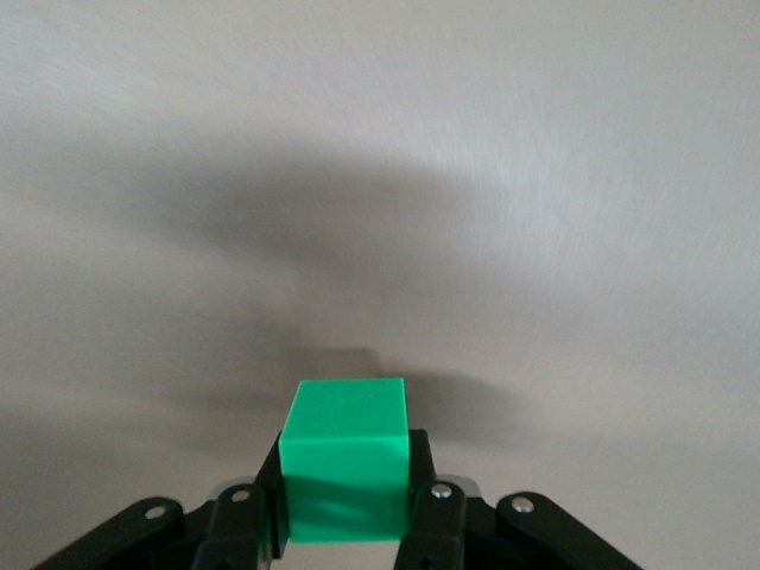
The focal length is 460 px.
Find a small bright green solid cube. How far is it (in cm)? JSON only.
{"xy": [344, 439], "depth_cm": 12.5}
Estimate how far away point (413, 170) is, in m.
0.17
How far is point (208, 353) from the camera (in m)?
0.18
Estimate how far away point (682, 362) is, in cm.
17.6
